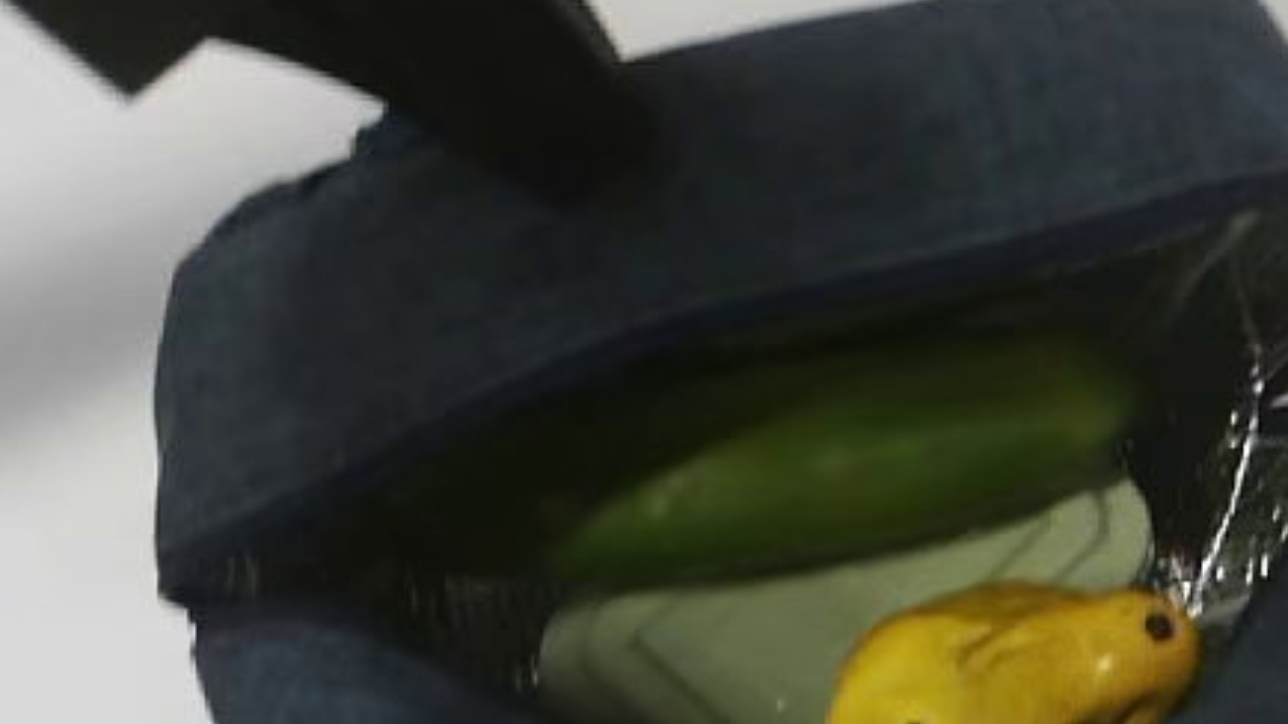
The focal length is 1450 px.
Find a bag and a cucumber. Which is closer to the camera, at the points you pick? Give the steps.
Bag: at (1013, 105), depth ~ 23.8 cm
Cucumber: at (796, 461), depth ~ 30.6 cm
Comparison: 23.8 < 30.6
Closer to the camera: bag
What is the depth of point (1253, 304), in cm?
32.5
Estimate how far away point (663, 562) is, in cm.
31.5
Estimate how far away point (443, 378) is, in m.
0.229
